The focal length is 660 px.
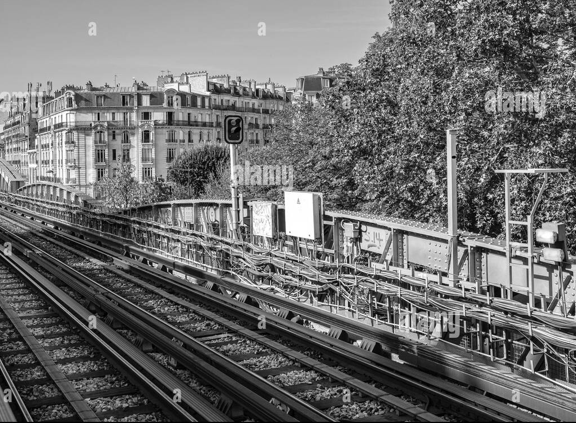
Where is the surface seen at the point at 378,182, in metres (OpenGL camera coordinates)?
(3.27, 1.05, -24.15)

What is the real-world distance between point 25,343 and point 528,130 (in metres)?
12.7

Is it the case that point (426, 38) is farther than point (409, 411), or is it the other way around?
point (426, 38)

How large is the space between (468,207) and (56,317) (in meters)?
12.0

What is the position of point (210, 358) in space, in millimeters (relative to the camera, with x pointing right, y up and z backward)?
(-1269, -2410, -10837)

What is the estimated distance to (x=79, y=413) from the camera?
338 inches

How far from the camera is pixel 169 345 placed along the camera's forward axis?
1151cm

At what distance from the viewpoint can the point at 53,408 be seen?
901 centimetres

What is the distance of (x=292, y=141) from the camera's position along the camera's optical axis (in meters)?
42.4

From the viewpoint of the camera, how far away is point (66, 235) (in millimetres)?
33331

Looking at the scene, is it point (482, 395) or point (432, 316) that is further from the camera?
point (432, 316)

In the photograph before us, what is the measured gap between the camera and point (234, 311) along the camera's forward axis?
1438 centimetres

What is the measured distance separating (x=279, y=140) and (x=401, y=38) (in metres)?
21.3

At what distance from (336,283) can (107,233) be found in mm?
19386

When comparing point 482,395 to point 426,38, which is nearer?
point 482,395

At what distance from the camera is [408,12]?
75.7 ft

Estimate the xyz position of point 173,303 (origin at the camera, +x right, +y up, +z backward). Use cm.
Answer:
(-280, -225, -1612)

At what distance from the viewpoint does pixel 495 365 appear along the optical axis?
9.86m

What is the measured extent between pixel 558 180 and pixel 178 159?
5252 cm

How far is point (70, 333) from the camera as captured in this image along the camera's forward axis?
43.4 ft

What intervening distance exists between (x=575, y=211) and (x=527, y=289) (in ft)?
21.2
